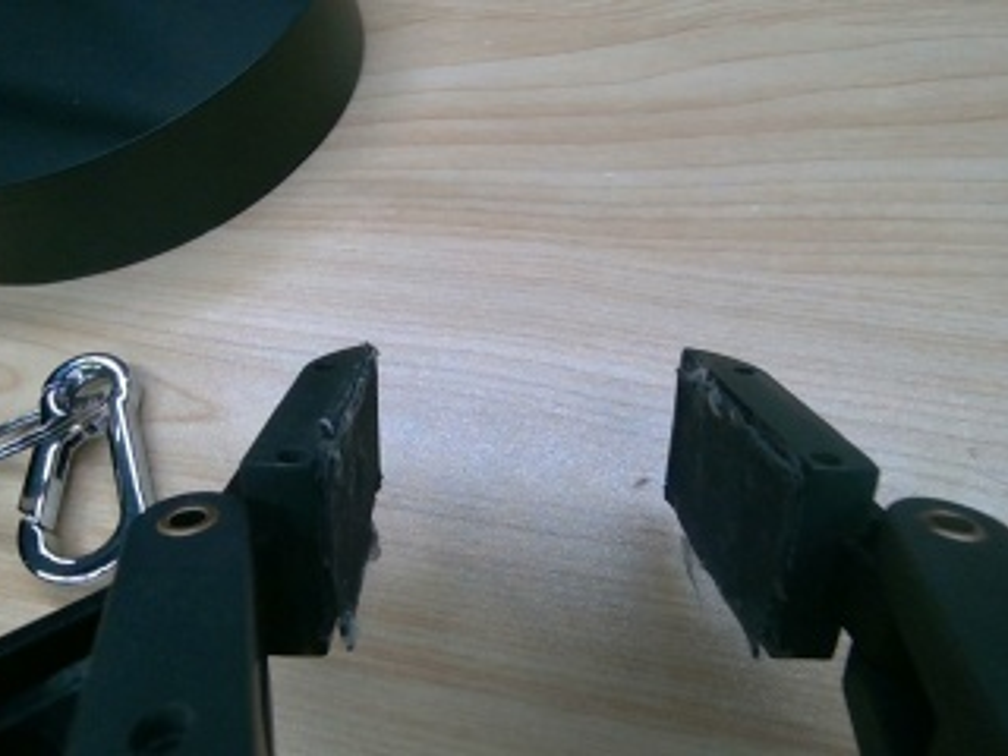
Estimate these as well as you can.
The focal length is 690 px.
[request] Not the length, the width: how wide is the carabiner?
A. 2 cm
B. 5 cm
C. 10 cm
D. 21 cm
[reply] A. 2 cm
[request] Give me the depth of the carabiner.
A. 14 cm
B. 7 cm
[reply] A. 14 cm
